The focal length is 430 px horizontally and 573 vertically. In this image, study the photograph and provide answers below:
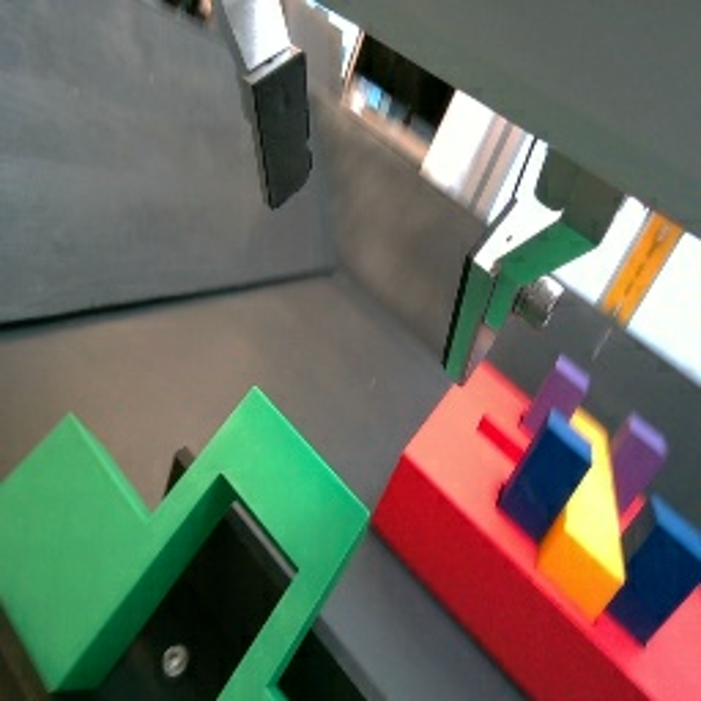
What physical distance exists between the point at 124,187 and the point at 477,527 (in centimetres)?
32.5

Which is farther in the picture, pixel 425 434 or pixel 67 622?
pixel 425 434

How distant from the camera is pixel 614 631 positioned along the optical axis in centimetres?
25.6

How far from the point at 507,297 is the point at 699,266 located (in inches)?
23.17

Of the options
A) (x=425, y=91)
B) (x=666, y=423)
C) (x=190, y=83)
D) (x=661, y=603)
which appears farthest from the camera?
(x=425, y=91)

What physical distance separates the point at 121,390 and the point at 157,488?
2.62 inches

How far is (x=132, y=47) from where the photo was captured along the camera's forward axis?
36.8cm

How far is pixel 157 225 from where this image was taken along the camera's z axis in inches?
14.29

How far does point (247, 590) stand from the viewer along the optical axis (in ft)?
0.609

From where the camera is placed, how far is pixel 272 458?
16.5 cm

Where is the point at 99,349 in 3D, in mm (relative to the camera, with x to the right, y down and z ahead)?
(-168, 0, 293)

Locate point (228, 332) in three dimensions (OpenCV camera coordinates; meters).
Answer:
(-0.102, -0.012, 0.384)

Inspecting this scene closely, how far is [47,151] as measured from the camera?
0.295 m

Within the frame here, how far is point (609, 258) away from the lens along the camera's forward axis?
552 mm

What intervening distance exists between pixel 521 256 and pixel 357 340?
400 mm

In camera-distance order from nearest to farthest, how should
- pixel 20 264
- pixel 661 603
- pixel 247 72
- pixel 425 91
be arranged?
pixel 247 72
pixel 661 603
pixel 20 264
pixel 425 91

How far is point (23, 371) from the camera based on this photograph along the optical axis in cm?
25.1

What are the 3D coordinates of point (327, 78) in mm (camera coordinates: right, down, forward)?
(-30, -390, 812)

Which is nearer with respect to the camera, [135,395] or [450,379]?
[135,395]

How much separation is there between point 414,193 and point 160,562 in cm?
49.9

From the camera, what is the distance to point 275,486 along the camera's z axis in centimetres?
16.1

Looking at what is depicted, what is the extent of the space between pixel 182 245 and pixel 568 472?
333 mm

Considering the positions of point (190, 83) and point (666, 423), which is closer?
point (190, 83)
